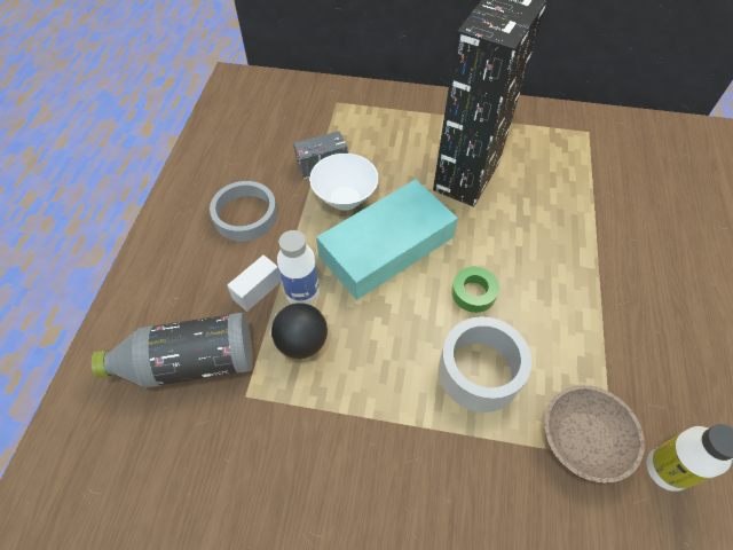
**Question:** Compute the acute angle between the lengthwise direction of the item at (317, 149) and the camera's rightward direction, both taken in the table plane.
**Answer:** Around 21°.

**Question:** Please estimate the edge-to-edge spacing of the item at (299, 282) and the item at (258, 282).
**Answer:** Around 10 mm.

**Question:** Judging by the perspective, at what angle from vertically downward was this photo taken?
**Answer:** Around 33°.

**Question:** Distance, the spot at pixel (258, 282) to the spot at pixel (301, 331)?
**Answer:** Around 106 mm.

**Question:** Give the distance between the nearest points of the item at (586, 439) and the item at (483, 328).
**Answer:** Around 33 mm.

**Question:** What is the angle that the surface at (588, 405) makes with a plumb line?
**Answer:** Around 44°.

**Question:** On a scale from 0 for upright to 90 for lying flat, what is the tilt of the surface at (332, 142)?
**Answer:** Around 90°.

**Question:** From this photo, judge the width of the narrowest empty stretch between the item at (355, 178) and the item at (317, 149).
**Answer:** Around 13 mm.

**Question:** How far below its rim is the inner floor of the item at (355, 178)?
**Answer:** Around 43 mm.

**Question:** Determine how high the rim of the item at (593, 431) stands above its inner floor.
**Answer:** Around 25 mm.

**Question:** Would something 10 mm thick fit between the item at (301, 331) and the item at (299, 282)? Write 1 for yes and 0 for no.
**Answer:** 1

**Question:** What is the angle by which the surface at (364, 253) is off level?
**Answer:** Around 0°.

